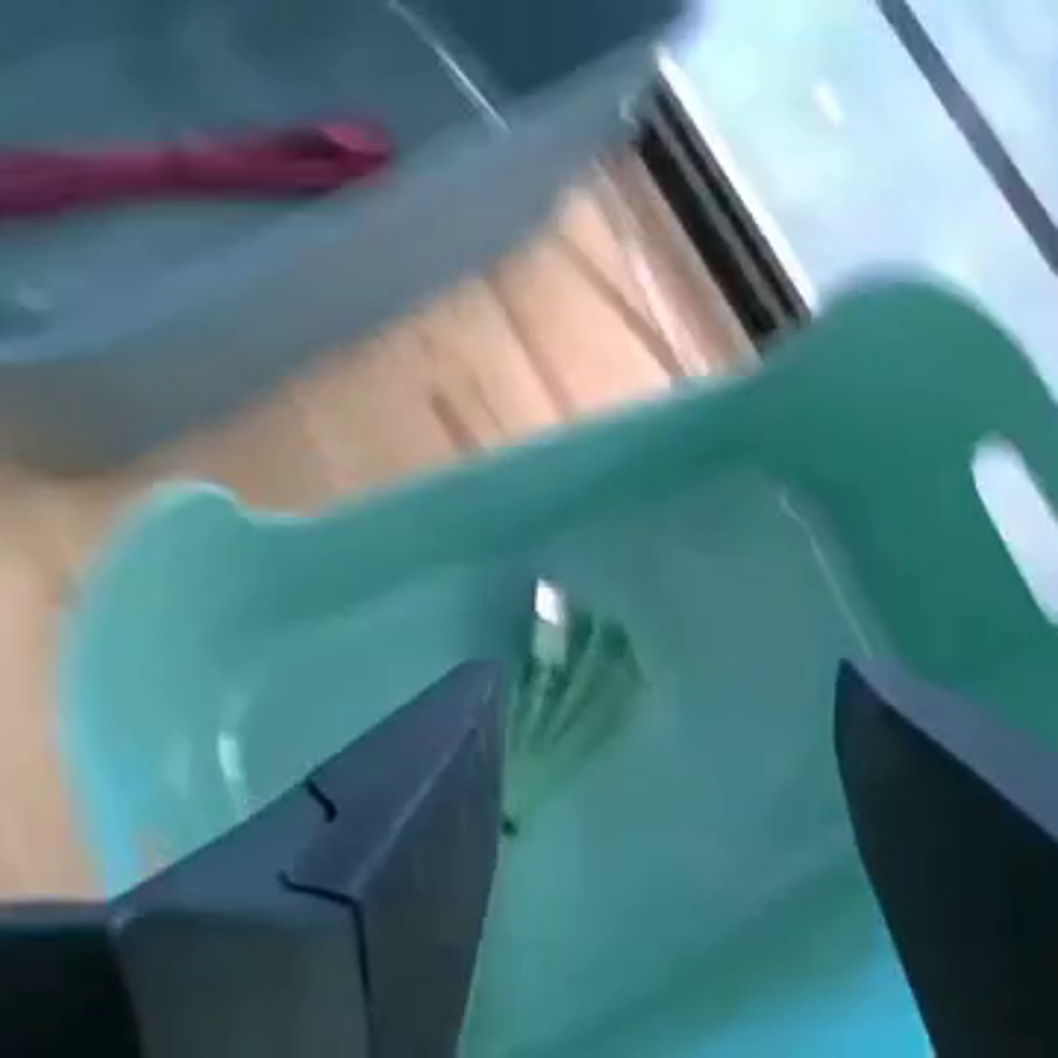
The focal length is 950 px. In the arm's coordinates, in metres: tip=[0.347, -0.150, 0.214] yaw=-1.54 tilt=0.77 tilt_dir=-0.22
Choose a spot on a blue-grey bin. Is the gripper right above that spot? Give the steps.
Blue-grey bin: pixel (148, 336)
Where the gripper would land: (465, 832)
Error right in the image: about -0.093 m
Error up in the image: about 0.102 m
Image right, in the arm's axes = (cos(yaw), sin(yaw)) = (cos(-1.54), sin(-1.54)) = (0.031, -1.000)
Image up, in the arm's axes = (-sin(yaw), cos(yaw)) = (1.000, 0.031)
Move = error right * image right + error up * image up = -0.093 * (0.031, -1.000) + 0.102 * (1.000, 0.031) = (0.099, 0.096) m
Goal = tip + move = (0.347, -0.150) + (0.099, 0.096) = (0.446, -0.054) m
Distance to move = sqrt(0.099^2 + 0.096^2) = 0.138 m
Lined up (within 0.02 m)? 0.138 >= 0.02, so no
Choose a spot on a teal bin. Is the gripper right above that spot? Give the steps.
Teal bin: pixel (756, 518)
Where the gripper would land: (465, 832)
Error right in the image: about 0.106 m
Error up in the image: about 0.119 m
Image right, in the arm's axes = (cos(yaw), sin(yaw)) = (cos(-1.54), sin(-1.54)) = (0.031, -1.000)
Image up, in the arm's axes = (-sin(yaw), cos(yaw)) = (1.000, 0.031)
Move = error right * image right + error up * image up = 0.106 * (0.031, -1.000) + 0.119 * (1.000, 0.031) = (0.122, -0.102) m
Goal = tip + move = (0.347, -0.150) + (0.122, -0.102) = (0.469, -0.252) m
Distance to move = sqrt(0.122^2 + (-0.102)^2) = 0.159 m
Lined up (within 0.02 m)? 0.159 >= 0.02, so no
